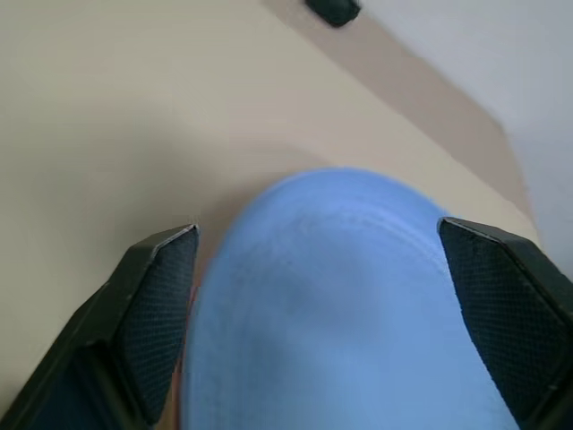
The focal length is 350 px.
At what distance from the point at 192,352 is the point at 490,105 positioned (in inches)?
20.99

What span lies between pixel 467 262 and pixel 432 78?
1.380 ft

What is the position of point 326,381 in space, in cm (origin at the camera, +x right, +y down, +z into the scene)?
(1.8, 6.7, 14.0)

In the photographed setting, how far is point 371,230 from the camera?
0.192m

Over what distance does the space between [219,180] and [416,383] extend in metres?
0.133

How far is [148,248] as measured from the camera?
7.5 cm

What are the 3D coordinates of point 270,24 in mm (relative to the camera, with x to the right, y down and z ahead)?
(-8, -154, 285)

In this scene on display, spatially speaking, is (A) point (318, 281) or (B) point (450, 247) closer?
(B) point (450, 247)

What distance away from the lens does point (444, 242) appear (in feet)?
0.327

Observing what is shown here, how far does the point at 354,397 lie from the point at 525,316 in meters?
0.096

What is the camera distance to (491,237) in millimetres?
78

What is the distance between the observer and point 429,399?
0.159 metres

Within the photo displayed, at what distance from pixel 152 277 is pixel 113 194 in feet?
0.275

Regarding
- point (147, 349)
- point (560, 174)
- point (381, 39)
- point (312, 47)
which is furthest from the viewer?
point (560, 174)

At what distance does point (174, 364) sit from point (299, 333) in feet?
0.245

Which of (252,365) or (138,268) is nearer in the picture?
(138,268)

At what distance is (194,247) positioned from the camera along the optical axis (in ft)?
0.323

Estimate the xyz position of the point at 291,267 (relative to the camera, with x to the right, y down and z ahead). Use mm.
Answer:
(5, 23, 156)

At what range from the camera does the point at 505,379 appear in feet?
0.239

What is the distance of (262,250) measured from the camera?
147mm

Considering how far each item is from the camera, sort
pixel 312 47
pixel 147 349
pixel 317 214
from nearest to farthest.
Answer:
pixel 147 349, pixel 317 214, pixel 312 47

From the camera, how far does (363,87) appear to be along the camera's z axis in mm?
313

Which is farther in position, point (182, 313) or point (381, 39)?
point (381, 39)
